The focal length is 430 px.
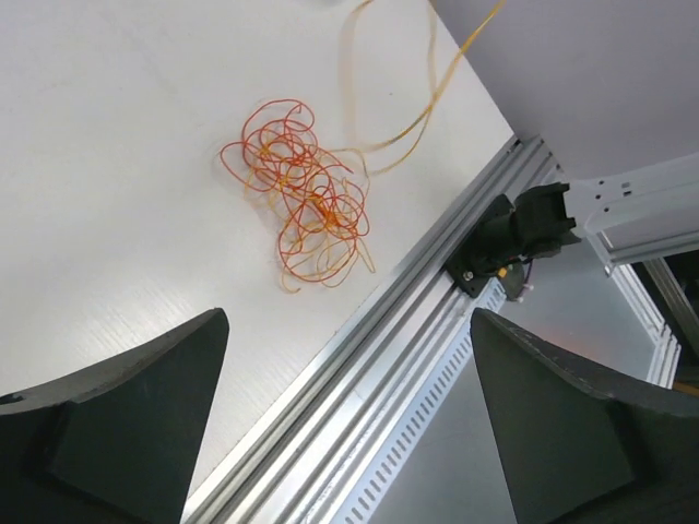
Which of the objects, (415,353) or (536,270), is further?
(536,270)

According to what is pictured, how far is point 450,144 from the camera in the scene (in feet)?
2.188

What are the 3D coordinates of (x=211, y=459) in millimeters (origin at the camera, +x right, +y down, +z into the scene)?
(-127, 171, 384)

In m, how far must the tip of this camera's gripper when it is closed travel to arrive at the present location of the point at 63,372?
0.302

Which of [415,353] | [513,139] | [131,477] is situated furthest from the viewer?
[513,139]

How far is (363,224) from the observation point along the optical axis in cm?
53.7

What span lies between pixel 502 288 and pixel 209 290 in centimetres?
44.6

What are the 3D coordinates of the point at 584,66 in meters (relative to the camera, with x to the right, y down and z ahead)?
(0.389, -0.339, 0.708)

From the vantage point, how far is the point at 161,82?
0.432 m

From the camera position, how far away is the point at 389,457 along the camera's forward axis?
485mm

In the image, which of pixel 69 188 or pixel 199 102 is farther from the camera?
pixel 199 102

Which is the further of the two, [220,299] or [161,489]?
[220,299]

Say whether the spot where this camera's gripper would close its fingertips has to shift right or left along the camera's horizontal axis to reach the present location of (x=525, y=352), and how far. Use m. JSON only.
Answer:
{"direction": "right", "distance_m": 0.044}

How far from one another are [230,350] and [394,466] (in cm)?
23.3

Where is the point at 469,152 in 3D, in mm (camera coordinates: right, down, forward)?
(189, -188, 689)

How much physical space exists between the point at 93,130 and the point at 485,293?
52.7cm

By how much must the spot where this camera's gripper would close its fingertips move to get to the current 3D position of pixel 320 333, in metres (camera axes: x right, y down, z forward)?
(-0.033, 0.054, 0.323)

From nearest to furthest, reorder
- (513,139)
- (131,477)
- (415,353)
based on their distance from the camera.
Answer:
(131,477) < (415,353) < (513,139)

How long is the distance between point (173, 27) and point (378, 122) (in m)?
0.272

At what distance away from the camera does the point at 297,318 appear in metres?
0.461

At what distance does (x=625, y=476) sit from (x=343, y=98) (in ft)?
1.852

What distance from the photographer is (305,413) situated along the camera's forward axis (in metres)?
0.443

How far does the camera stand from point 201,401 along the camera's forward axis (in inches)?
4.95

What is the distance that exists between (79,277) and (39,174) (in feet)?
0.307

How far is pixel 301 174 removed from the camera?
502 millimetres

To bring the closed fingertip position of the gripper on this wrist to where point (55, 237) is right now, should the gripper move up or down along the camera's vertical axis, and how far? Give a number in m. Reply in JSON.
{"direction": "up", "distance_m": 0.043}

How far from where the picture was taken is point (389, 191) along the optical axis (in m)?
0.574
